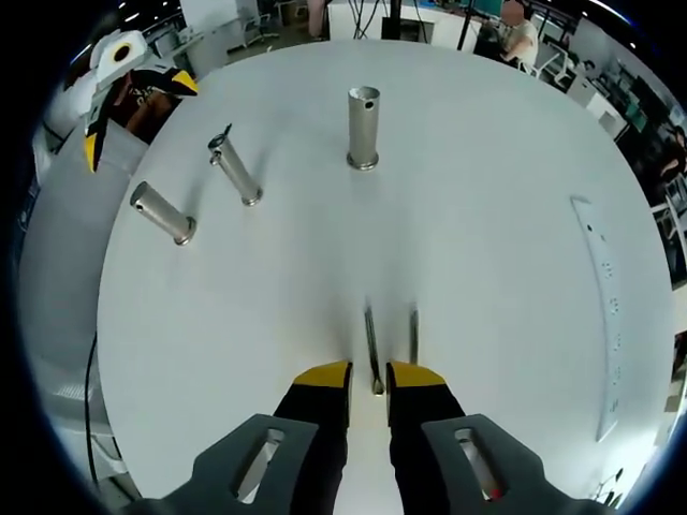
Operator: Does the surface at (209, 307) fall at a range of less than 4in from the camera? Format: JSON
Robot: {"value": false}
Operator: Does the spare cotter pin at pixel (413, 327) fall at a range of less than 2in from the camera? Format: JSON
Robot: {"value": false}
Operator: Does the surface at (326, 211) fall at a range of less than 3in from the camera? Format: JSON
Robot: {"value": false}
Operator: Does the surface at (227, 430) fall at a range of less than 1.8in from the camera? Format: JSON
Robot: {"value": false}
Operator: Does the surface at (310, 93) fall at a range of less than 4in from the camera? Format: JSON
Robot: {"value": false}
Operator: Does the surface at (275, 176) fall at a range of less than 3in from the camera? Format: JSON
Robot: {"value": false}
